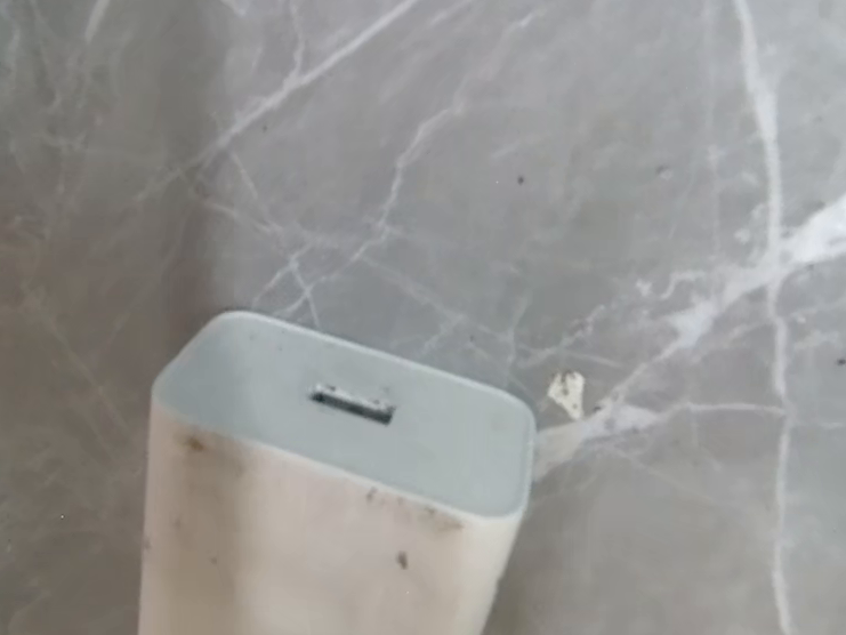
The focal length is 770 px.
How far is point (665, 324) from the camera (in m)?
0.112
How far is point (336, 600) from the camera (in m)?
0.109
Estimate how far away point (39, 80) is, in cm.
12.4
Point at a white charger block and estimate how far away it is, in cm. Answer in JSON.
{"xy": [338, 475], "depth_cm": 10.0}
